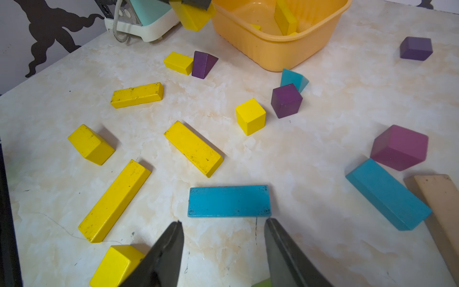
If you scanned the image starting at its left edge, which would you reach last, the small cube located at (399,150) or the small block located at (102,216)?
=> the small cube
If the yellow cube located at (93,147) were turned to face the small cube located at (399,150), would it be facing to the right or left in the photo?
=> right
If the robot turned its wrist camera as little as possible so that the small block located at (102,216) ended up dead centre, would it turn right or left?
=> left
